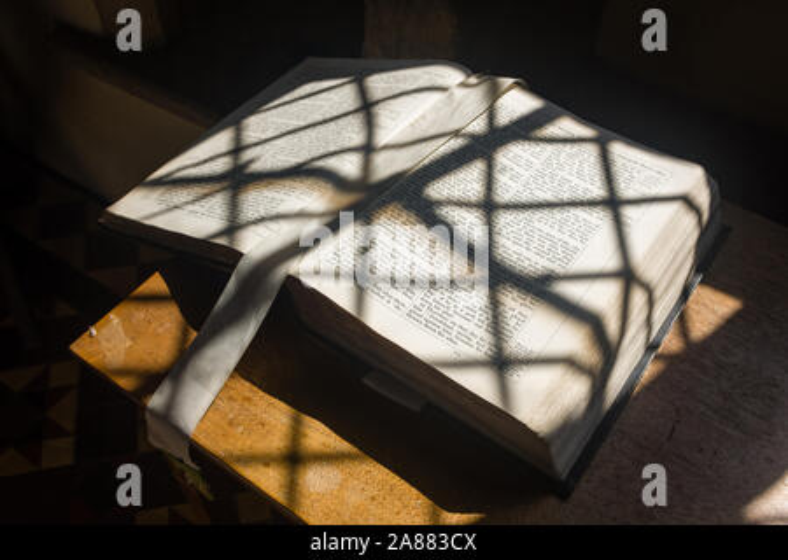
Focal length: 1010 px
The estimated depth of the open book near (450, 238) from the camera is 30.3 inches.
The range from the camera to pixel (244, 279) is 29.9 inches.
Seen from the camera, pixel (643, 245) lies at a depth of 29.7 inches.
